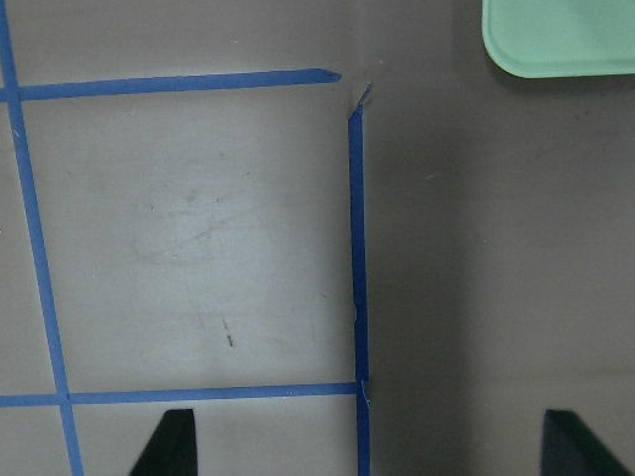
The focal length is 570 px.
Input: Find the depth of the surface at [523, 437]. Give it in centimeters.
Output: It's about 44.6 cm away.
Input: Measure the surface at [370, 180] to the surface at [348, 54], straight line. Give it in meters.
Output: Roughly 0.087 m.
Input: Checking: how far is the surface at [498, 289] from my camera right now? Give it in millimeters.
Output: 420 mm.
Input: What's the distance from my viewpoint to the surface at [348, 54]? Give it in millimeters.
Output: I'd say 384 mm.
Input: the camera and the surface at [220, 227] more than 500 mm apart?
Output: no
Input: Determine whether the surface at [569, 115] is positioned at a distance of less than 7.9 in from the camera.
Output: no
